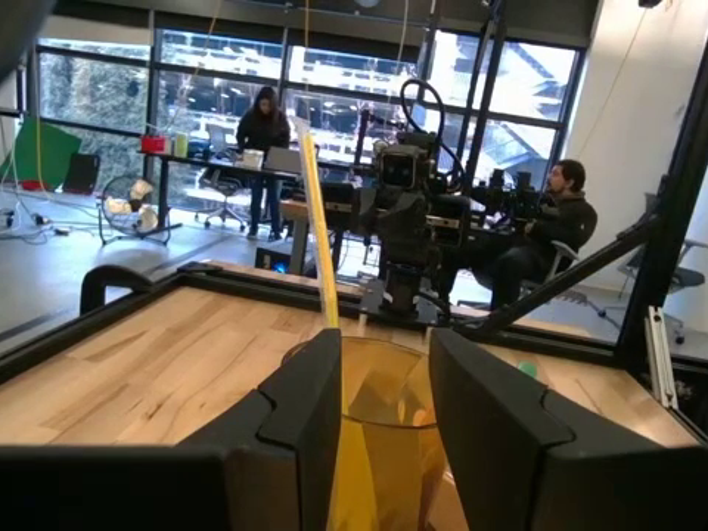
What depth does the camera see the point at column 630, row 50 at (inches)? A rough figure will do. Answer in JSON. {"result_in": 163}
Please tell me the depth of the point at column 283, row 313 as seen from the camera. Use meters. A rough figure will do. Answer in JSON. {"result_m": 0.75}
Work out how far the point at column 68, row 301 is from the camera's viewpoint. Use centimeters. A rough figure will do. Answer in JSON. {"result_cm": 275}
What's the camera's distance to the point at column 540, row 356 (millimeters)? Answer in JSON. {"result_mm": 747}
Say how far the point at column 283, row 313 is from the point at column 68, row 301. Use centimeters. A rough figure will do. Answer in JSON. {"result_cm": 254}
